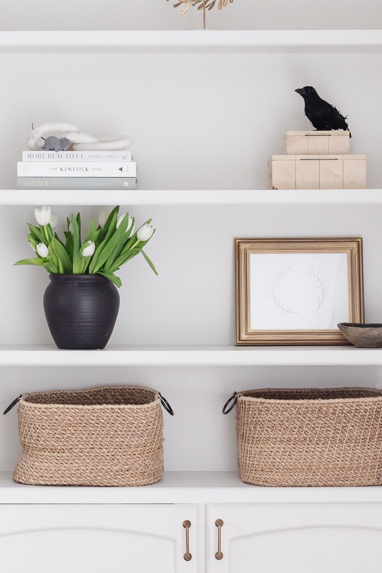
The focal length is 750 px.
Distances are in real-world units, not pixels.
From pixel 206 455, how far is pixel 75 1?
54.0 inches

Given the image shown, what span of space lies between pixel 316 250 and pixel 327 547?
80 centimetres

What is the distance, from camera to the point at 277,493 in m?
1.98

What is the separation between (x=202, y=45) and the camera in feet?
6.41

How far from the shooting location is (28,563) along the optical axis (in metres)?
1.98

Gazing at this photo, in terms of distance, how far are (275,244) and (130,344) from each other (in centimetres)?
51

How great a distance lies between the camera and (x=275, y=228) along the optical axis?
7.15 feet

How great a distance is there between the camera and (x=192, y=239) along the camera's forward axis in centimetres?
218

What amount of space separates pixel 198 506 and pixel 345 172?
96 centimetres

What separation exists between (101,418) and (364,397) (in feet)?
2.29

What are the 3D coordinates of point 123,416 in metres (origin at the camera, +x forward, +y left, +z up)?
(1.96, 0.17, -0.33)

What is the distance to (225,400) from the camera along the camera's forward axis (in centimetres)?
220

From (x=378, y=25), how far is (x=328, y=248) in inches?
26.2

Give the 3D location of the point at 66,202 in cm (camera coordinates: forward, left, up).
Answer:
(194, 32, 22)

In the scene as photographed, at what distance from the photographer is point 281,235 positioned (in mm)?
2182

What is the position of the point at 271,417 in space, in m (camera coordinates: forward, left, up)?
(1.99, -0.21, -0.34)

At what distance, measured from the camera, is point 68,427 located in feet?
6.49

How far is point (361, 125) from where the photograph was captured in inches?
85.3
